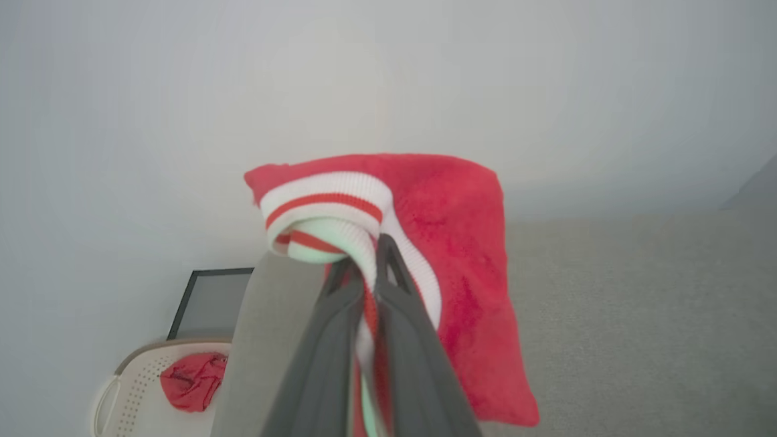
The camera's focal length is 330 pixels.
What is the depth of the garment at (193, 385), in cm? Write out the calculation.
True span ~ 10.7 cm
Endpoints: (193, 355), (193, 411)
Span in pixels = 411 - 355 = 56 px
Depth = focal length * true span / span in pixels = 330 * 10.7 / 56 = 63.1 cm
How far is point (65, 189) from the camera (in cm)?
58.9
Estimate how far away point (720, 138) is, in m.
0.585
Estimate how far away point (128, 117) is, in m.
0.522
